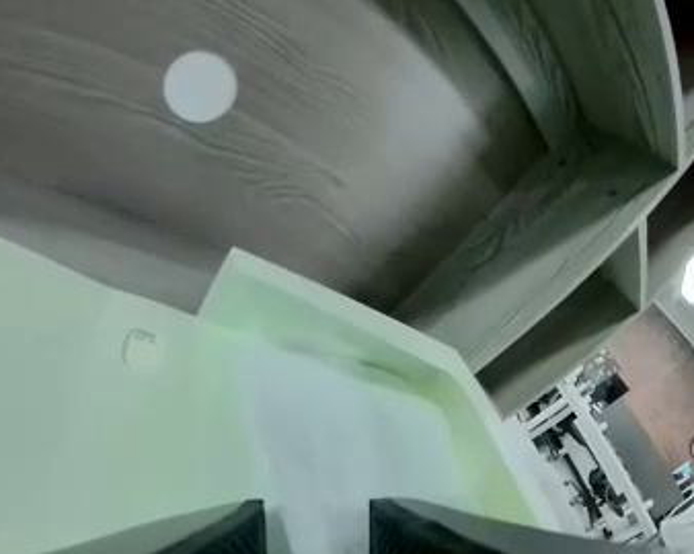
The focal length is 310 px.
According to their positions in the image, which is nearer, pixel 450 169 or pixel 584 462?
pixel 450 169

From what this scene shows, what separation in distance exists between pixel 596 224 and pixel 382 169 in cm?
20.4

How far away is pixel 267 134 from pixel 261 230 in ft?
0.275

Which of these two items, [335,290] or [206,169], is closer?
[206,169]

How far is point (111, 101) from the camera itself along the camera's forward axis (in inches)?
7.05

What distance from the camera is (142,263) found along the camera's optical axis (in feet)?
0.639

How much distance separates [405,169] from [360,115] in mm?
67

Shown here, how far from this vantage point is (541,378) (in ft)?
1.494

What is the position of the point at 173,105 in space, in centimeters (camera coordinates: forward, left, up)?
(19.9, 11.9, 12.9)

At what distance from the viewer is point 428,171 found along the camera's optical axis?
11.84 inches

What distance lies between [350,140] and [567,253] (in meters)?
0.220

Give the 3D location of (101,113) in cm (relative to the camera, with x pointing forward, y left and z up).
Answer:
(18.0, 16.7, 12.7)

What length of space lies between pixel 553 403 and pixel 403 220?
9.014ft

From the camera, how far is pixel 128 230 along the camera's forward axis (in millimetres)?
211

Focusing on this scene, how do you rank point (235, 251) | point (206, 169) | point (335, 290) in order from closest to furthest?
point (235, 251), point (206, 169), point (335, 290)

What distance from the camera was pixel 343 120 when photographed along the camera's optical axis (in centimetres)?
25.0

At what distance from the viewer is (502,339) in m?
0.287

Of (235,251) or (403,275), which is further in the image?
(403,275)

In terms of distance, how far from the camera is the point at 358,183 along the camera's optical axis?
287 mm

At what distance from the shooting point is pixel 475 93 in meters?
0.265

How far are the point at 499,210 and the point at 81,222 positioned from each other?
0.396m

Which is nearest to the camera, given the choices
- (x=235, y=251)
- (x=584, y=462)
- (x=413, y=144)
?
(x=235, y=251)

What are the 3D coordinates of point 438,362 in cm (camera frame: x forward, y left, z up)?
(23.5, -7.4, -6.5)
